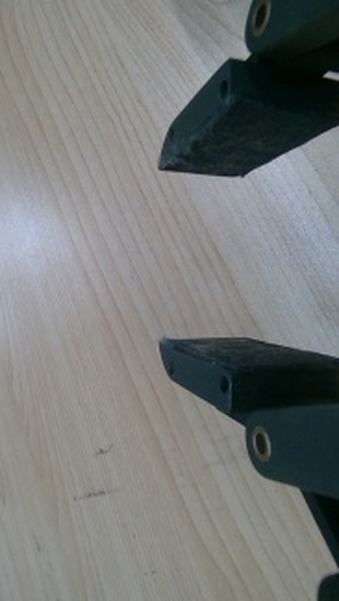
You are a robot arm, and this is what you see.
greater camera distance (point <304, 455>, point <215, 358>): Point <215, 358>.
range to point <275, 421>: 0.067 metres.
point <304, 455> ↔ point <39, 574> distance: 0.273 metres.
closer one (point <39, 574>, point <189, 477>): Point <189, 477>.
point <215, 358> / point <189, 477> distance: 0.124 metres.
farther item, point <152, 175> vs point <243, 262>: Point <152, 175>.
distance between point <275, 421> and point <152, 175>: 0.147 metres.
